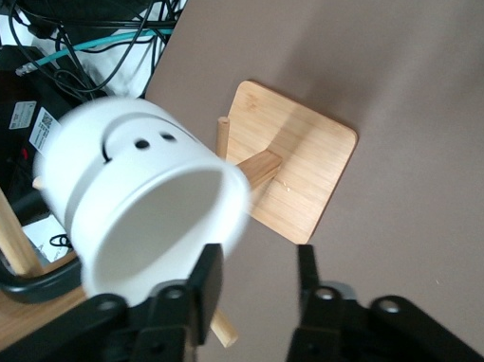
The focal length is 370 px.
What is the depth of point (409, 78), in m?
0.39
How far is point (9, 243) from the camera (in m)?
0.15
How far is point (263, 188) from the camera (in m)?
0.47
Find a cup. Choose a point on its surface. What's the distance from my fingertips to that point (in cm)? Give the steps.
Where the fingertips would meet: at (257, 277), depth ≈ 16.4 cm
Cup: at (139, 195), depth ≈ 15.5 cm
Ahead = object depth - fingertip depth = 15.5 - 16.4 = -0.9 cm
Right of the fingertips ≈ -4.9 cm
Down from the fingertips ≈ -3.8 cm
Total distance = √(ahead² + right² + down²) = √((-0.9)² + (-4.9)² + (-3.8)²) = 6.3 cm
